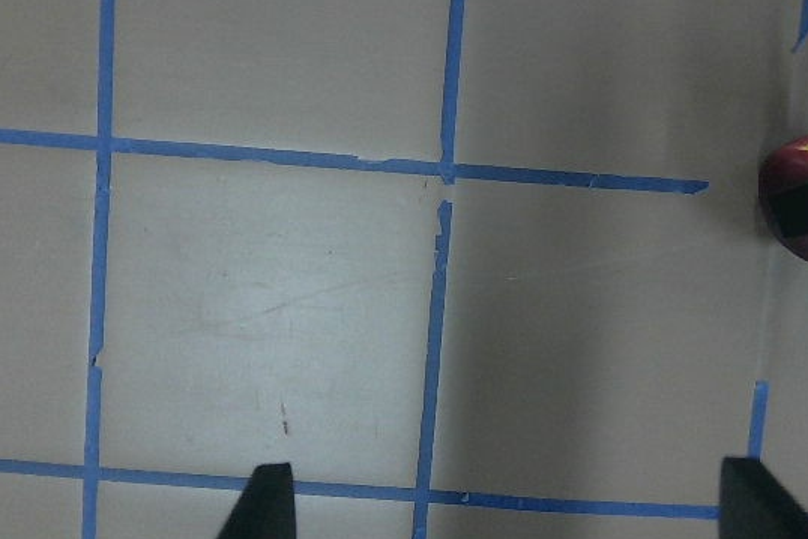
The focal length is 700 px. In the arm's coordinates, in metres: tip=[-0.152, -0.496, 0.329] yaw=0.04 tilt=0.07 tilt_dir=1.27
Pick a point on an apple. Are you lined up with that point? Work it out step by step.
Apple: pixel (807, 158)
Going straight down, the gripper lands at: (458, 285)
Offset right in the picture ≈ 0.218 m
Offset up in the picture ≈ 0.082 m
Picture right, in the arm's axes = (cos(yaw), sin(yaw)) = (cos(0.04), sin(0.04)) = (0.999, 0.040)
Picture up, in the arm's axes = (-sin(yaw), cos(yaw)) = (-0.040, 0.999)
Move = offset right · picture right + offset up · picture up = 0.218 · (0.999, 0.040) + 0.082 · (-0.040, 0.999) = (0.215, 0.091) m
New position = tip + move = (-0.152, -0.496) + (0.215, 0.091) = (0.063, -0.405) m
Distance to move = √(0.215² + 0.091²) = 0.233 m
Lined up (within 0.02 m)? 0.233 ≥ 0.02, so no
